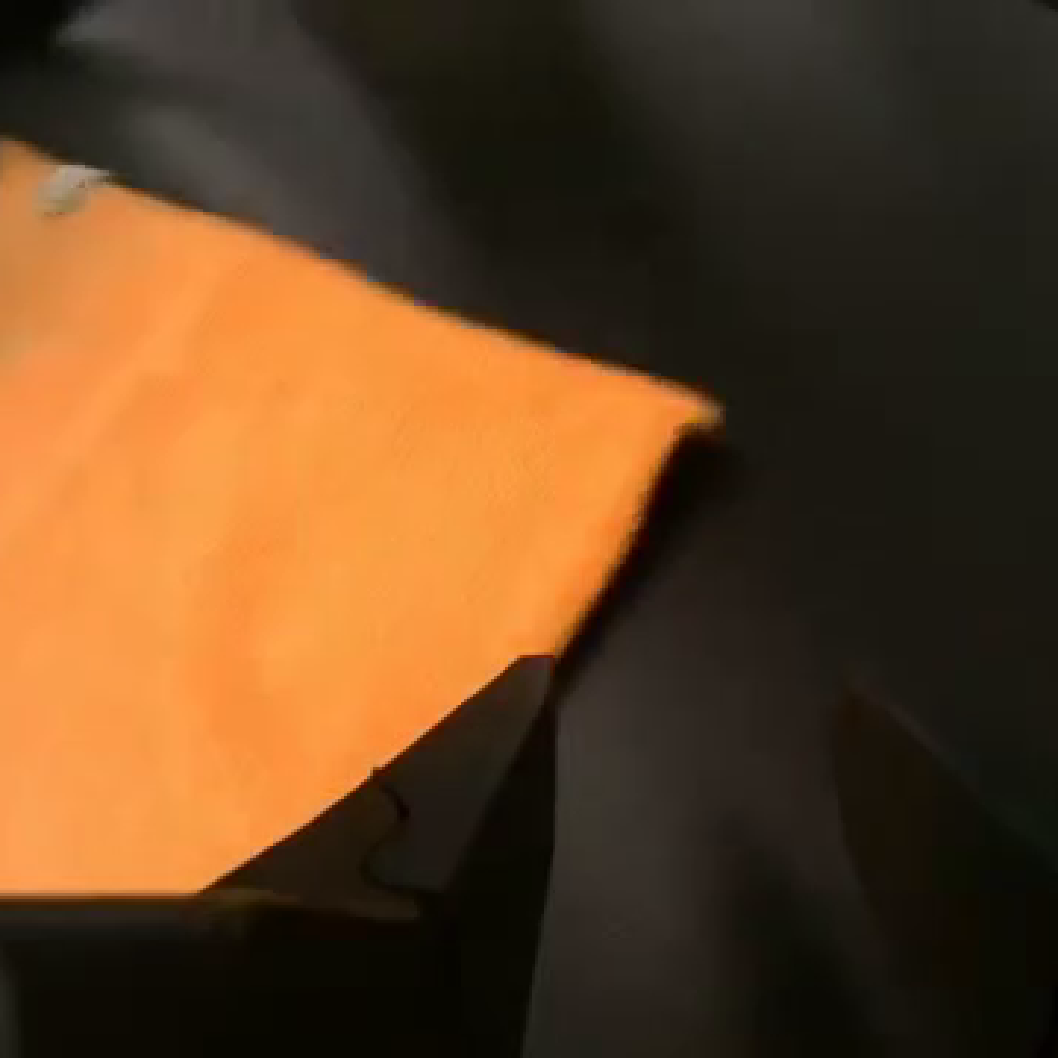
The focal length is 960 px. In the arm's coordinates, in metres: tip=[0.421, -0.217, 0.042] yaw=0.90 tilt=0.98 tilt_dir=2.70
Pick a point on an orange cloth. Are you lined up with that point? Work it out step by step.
Orange cloth: at (168, 512)
Spot straight below the gripper: (766, 806)
Gap right in the picture ~ -0.130 m
Gap up in the picture ~ 0.080 m
Picture right, in the arm's axes = (cos(yaw), sin(yaw)) = (cos(0.90), sin(0.90)) = (0.622, 0.783)
Picture up, in the arm's axes = (-sin(yaw), cos(yaw)) = (-0.783, 0.622)
Move = gap right * picture right + gap up * picture up = -0.130 * (0.622, 0.783) + 0.080 * (-0.783, 0.622) = (-0.144, -0.052) m
New position = tip + move = (0.421, -0.217) + (-0.144, -0.052) = (0.277, -0.269) m
Length of the move = sqrt((-0.144)**2 + (-0.052)**2) = 0.153 m
Lined up (within 0.02 m)? 0.153 >= 0.02, so no
